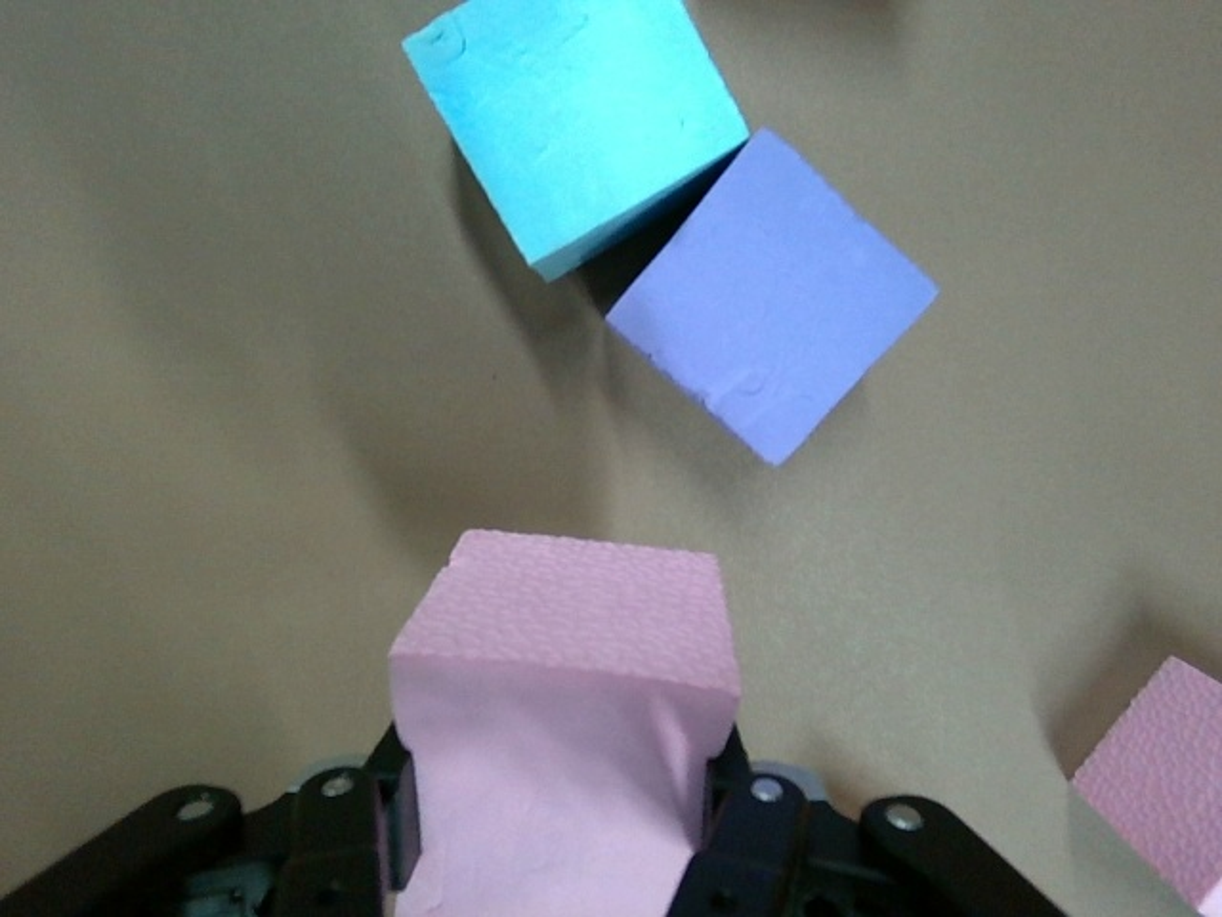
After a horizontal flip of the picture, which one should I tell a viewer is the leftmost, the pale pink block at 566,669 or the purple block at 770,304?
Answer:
The purple block.
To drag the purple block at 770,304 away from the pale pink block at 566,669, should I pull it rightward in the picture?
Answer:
Yes.
